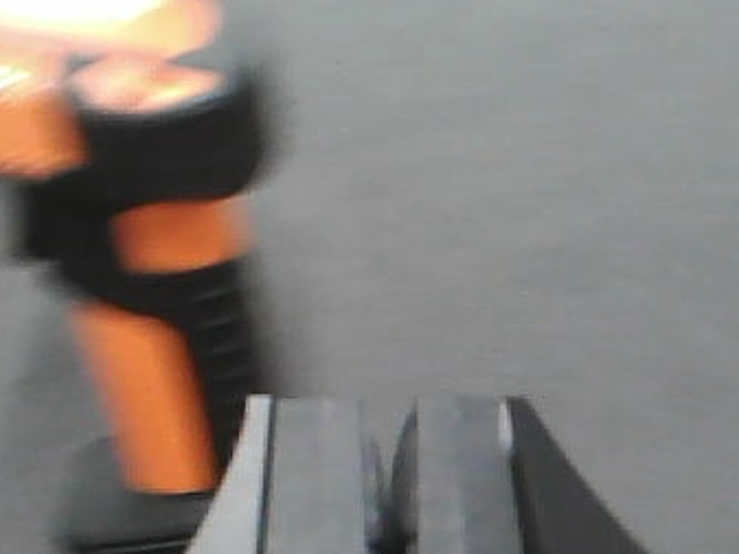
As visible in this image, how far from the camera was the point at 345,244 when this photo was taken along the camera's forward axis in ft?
1.439

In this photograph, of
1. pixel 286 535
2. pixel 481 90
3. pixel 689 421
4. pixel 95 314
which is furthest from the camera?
pixel 481 90

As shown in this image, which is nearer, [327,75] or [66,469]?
[66,469]

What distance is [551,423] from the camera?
349mm

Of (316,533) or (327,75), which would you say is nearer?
(316,533)

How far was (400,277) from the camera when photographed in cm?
41.8

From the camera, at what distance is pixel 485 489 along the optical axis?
0.341 ft

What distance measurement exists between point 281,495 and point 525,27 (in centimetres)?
51.2

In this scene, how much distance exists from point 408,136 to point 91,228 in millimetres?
276

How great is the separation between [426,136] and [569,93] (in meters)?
0.075

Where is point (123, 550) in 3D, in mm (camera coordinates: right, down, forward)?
(-64, 72, 295)

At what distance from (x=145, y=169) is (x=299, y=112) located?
0.311m

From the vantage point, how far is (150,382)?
0.907ft

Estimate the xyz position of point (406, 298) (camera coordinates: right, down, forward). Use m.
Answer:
(0.014, 0.008, 0.407)

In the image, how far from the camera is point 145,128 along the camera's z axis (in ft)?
0.707

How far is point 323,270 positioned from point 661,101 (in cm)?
19.0

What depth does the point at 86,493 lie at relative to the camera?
31.4 centimetres

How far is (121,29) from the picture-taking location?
0.742 ft

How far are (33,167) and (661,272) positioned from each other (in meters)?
0.255

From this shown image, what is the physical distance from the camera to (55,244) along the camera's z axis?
247 mm

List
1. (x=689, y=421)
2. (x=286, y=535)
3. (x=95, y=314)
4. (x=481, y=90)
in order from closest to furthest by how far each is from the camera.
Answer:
1. (x=286, y=535)
2. (x=95, y=314)
3. (x=689, y=421)
4. (x=481, y=90)

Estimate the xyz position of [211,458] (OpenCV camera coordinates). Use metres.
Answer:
(-0.042, 0.049, 0.297)

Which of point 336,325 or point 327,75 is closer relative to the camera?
point 336,325
